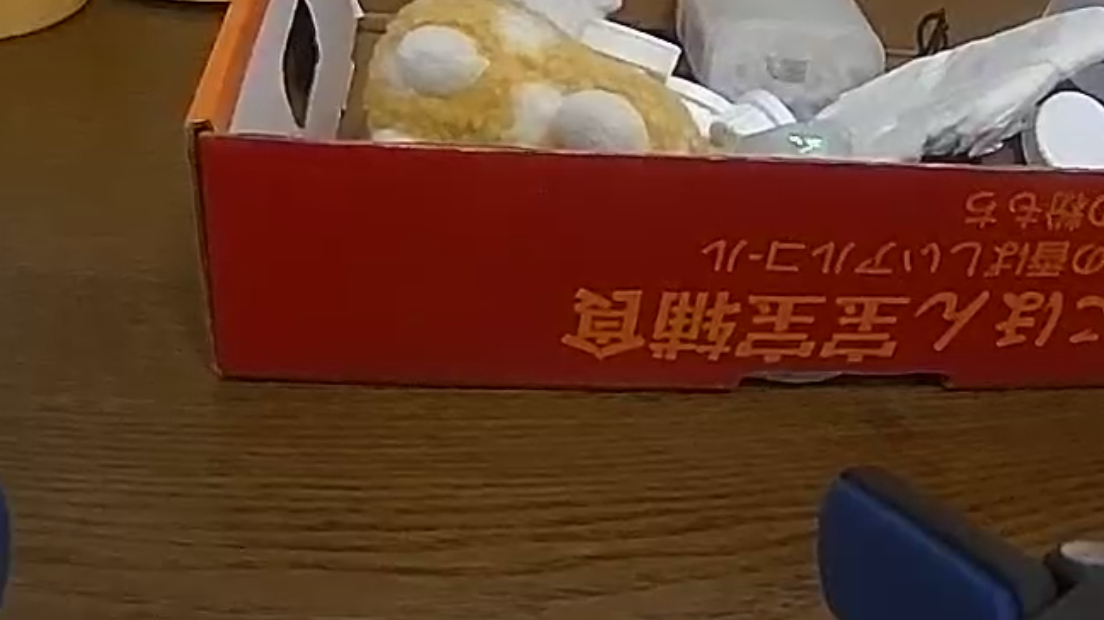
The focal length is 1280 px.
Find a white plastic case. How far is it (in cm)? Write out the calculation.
Pixel: (774, 16)
Endpoints: (675, 20), (884, 44)
Apparent size = √((884 - 675)² + (44 - 20)²) = 210 px
Real size ≈ 7.5 cm
Distance = focal length × real size / apparent size = 1280 × 7.5 / 210 = 45.7 cm
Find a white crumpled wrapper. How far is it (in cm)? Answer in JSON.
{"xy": [977, 77], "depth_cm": 34.1}
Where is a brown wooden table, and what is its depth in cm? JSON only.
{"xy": [17, 321], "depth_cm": 33.7}
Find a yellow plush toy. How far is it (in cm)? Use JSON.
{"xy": [511, 86], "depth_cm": 35.3}
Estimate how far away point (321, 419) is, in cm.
30.5
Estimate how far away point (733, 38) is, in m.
0.423
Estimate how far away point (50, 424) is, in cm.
30.0
